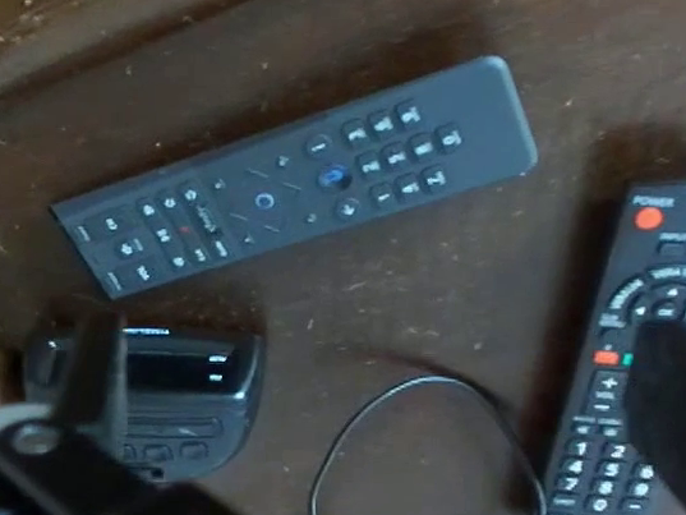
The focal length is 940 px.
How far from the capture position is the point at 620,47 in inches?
13.34

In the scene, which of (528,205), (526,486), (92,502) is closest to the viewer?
(92,502)

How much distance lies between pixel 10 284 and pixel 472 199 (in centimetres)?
19.3

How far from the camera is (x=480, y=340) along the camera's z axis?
1.344ft

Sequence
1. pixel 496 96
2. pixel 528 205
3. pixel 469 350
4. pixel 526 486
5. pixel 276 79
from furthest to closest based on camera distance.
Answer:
pixel 526 486 → pixel 469 350 → pixel 528 205 → pixel 276 79 → pixel 496 96

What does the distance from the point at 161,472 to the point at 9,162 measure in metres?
0.143

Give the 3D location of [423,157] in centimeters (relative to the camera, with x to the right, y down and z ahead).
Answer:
(2.6, -3.4, 32.9)

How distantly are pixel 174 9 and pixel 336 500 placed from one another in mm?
264

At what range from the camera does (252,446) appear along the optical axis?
0.442 metres

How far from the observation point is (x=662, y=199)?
1.131ft

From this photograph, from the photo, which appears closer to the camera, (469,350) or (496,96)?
(496,96)

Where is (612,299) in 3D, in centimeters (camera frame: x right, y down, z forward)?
(9.7, 1.5, 36.6)

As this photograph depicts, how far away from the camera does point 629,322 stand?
0.373m

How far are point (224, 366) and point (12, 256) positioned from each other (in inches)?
3.94

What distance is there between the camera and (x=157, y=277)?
0.365 metres

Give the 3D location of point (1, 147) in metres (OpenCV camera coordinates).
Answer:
(-0.132, -0.043, 0.349)

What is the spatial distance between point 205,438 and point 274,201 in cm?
10.8

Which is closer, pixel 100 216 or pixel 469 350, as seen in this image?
pixel 100 216

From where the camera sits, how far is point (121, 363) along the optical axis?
145 mm

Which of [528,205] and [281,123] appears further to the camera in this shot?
[528,205]

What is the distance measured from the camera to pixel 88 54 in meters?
0.317

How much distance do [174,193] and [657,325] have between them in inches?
8.45

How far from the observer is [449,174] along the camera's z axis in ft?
1.098
